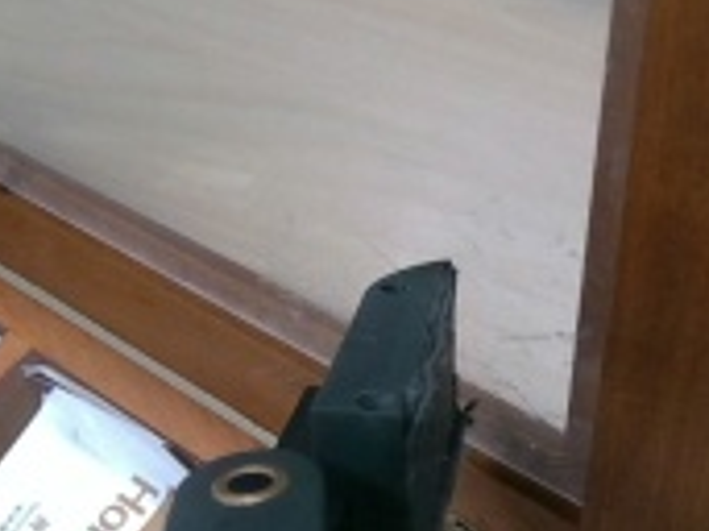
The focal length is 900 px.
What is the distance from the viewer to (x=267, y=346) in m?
0.14

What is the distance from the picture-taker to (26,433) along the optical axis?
0.17 m

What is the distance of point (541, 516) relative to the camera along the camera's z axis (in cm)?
10.1

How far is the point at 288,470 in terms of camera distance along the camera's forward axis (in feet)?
0.23

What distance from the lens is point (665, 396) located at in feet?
0.27

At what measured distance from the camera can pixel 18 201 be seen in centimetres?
18.5

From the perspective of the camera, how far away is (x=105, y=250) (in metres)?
0.17

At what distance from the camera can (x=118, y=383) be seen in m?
0.16
